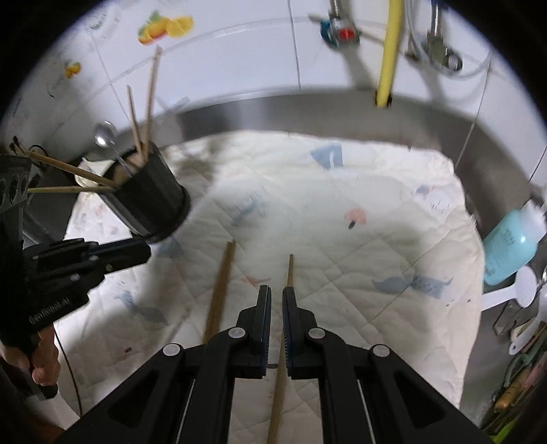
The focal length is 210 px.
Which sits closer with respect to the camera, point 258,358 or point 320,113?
point 258,358

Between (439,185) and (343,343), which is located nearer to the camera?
(343,343)

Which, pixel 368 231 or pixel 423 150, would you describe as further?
pixel 423 150

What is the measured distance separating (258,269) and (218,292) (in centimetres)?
5.0

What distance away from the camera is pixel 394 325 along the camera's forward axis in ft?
0.55

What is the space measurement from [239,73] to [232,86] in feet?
0.08

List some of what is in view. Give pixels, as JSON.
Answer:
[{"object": "light blue bottle", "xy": [509, 246]}, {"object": "yellow hose", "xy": [390, 51]}, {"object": "steel counter", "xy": [496, 178]}, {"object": "white brush", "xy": [523, 287]}]

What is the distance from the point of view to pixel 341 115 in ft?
0.85

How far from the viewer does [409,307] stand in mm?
174

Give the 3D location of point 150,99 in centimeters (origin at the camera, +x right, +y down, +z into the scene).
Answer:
(-13.6, -14.9, 16.3)

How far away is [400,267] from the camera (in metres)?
0.20

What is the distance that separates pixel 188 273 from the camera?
0.781 ft

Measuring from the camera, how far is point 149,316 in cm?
21.1

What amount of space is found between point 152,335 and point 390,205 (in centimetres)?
33.4

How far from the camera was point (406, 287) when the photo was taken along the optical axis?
0.609ft

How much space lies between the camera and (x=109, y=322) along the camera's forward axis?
208 millimetres

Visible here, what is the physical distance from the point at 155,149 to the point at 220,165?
0.418ft

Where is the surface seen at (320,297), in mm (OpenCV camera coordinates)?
(46, 62, 201)
